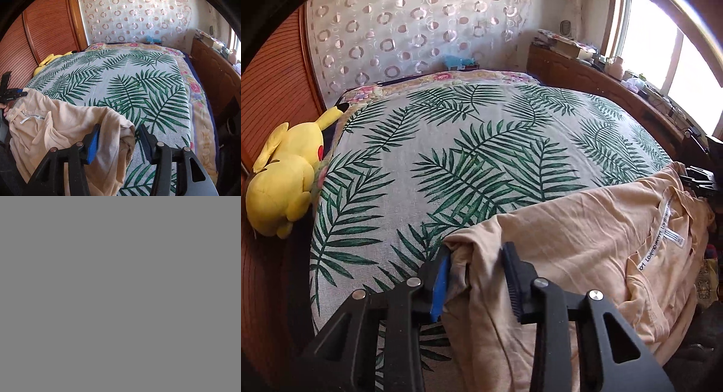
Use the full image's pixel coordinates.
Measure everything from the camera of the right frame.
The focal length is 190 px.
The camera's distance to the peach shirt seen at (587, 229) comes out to 13 cm.
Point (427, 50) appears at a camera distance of 134 cm.
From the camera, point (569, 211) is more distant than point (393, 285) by 2 cm.
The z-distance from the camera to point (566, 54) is 122 cm.
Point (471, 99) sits 26 cm from the camera.
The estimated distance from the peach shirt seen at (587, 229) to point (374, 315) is 15 cm.
